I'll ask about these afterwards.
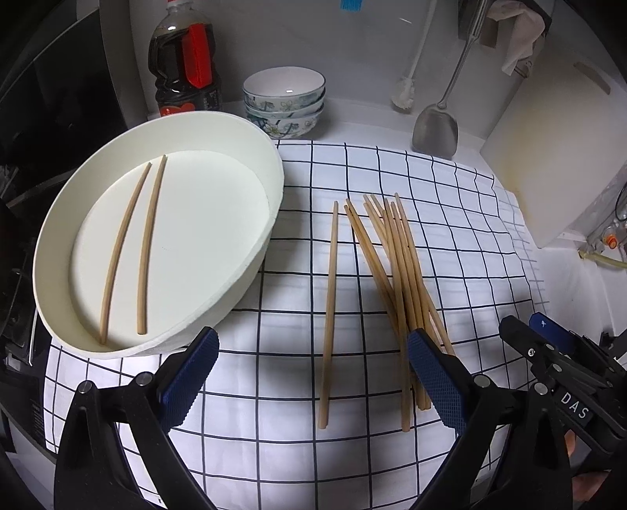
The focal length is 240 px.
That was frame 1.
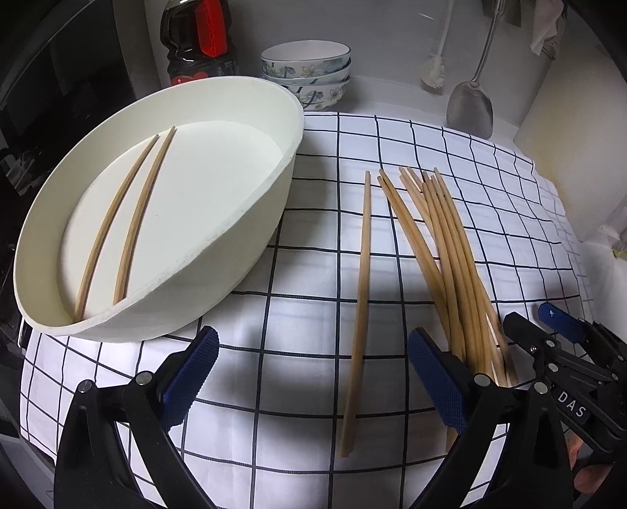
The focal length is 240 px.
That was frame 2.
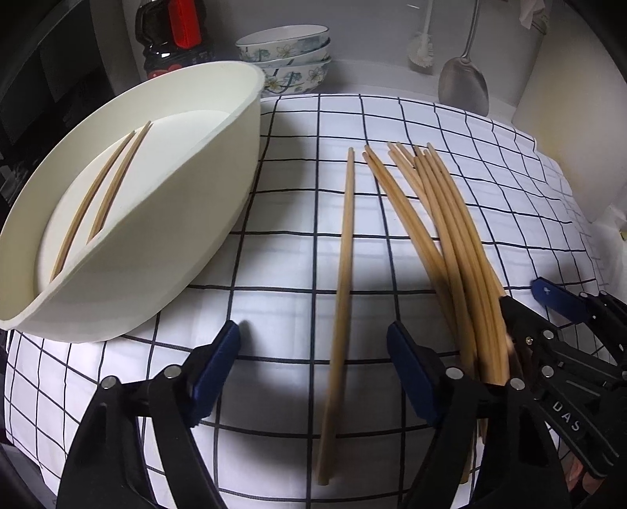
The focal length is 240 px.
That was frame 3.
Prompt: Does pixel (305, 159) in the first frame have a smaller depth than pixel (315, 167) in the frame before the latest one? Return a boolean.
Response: false

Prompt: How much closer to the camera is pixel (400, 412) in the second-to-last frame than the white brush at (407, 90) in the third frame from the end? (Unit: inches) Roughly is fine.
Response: 8 in

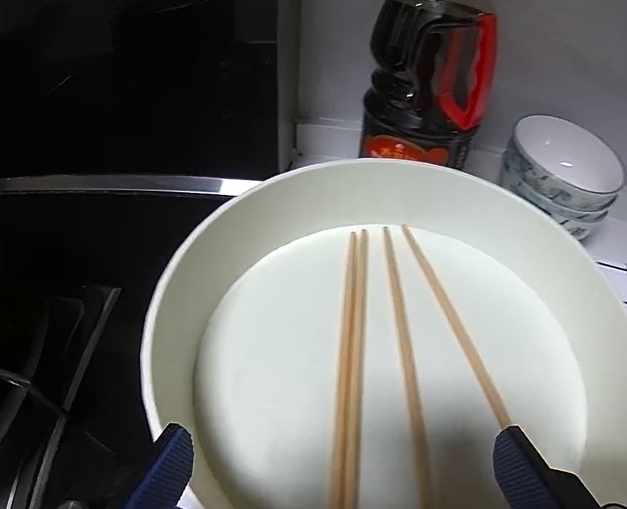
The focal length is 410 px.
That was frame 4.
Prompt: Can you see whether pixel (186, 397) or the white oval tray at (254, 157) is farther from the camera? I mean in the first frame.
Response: the white oval tray at (254, 157)

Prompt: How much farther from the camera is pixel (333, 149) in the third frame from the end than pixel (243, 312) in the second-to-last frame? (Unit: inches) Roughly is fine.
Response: 5 in

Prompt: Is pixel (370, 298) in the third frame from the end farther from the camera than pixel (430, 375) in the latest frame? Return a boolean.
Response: false

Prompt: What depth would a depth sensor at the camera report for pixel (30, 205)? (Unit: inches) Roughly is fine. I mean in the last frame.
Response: 16 in

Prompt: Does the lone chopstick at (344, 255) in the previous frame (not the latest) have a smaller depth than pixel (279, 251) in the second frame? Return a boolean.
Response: true

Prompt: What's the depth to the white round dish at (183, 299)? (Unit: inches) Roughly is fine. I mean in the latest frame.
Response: 9 in

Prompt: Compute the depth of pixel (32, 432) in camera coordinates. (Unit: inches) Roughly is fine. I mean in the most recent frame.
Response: 9 in

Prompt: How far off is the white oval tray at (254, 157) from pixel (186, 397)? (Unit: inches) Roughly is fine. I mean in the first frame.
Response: 9 in

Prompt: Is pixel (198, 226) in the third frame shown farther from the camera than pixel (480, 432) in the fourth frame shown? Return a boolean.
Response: false

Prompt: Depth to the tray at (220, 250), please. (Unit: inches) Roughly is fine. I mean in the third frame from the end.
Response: 4 in

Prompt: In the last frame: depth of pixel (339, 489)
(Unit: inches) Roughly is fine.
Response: 7 in

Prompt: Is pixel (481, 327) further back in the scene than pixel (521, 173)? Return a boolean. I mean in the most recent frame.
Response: false

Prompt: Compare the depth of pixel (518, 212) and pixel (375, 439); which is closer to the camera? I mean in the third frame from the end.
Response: pixel (375, 439)

